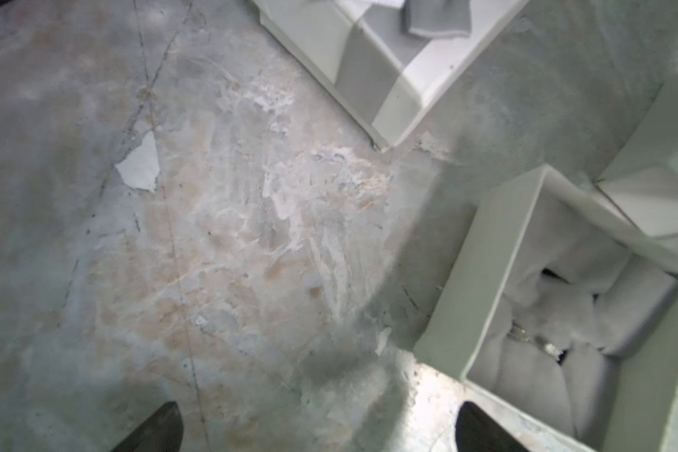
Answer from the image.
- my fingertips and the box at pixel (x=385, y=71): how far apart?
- 10.3 centimetres
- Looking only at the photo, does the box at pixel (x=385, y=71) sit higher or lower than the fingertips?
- higher
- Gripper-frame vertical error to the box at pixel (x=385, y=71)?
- up by 9.3 centimetres
